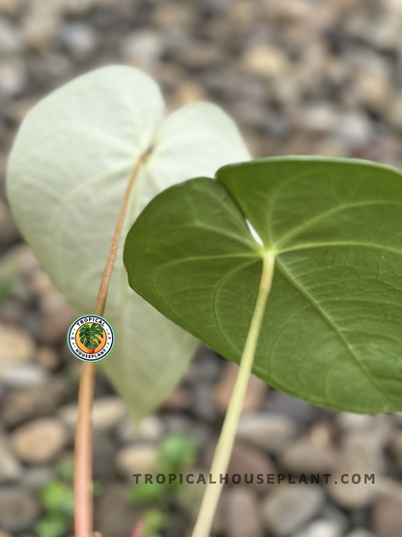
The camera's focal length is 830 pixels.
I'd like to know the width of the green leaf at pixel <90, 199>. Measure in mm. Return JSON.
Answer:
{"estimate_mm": 80}
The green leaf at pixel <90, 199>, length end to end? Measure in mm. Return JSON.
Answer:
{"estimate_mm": 117}
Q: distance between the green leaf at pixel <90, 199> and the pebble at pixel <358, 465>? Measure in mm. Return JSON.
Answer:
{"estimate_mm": 213}
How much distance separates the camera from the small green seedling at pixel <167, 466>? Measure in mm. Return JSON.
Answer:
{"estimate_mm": 407}
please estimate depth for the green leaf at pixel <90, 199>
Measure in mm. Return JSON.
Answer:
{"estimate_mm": 277}
